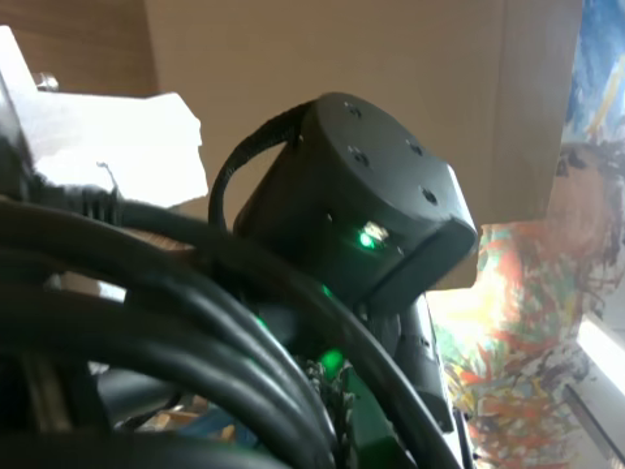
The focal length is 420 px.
- From the camera, how far is the spot at 461,296? (in inches) Format: JSON
- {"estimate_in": 101.8}
- how far away is the spot at 149,285 from the camera in this shot
(in inches) Format: JSON
- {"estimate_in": 2.6}
- Out of the spot at 556,327 and the spot at 400,179, which is closer in? Format: JSON
- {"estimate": "spot at 400,179"}
- Tell me the distance from the viewpoint to the spot at 106,377. (in inches) Format: JSON
- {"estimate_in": 5.1}
- What's the distance between the spot at 149,285 and the spot at 358,189? (in inches) Format: JSON
- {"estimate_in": 2.7}
- Can you see whether the spot at 353,102 or the spot at 358,189 is farther from the camera? Format: JSON
- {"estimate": "spot at 353,102"}
- Distance from the spot at 400,179 to the spot at 461,296? (in inches) Format: JSON
- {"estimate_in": 104.2}
